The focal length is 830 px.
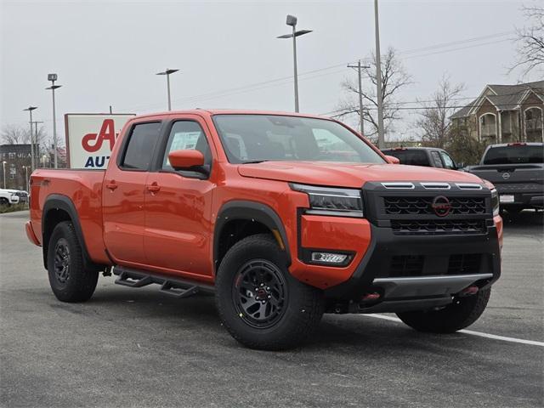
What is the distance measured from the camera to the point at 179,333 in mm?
6750

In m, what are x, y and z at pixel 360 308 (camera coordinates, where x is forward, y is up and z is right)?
(5.75, -0.73, 0.62)

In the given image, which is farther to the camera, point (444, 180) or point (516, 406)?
point (444, 180)

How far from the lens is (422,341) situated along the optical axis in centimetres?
652

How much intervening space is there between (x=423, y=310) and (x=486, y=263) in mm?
848

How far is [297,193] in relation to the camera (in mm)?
5656

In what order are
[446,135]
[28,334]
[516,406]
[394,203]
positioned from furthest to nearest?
[446,135]
[28,334]
[394,203]
[516,406]

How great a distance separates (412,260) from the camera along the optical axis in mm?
5602

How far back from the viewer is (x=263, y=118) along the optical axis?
284 inches

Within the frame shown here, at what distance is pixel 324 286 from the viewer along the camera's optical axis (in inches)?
222

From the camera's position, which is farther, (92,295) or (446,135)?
(446,135)

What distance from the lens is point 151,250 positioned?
7164 mm

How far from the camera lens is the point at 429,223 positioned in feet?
18.6

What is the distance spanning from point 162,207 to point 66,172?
2.14m

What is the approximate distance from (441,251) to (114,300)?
4.34m

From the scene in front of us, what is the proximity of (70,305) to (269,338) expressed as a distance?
10.7ft

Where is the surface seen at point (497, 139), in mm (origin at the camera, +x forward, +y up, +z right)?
(79062, 6148, 21621)

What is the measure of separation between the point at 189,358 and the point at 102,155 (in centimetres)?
2017

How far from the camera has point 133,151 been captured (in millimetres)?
7793

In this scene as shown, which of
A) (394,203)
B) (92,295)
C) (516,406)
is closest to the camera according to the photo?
(516,406)

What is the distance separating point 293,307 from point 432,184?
129cm

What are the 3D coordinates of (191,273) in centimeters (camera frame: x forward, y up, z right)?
(677, -57, -66)

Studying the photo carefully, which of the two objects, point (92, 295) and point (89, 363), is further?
point (92, 295)
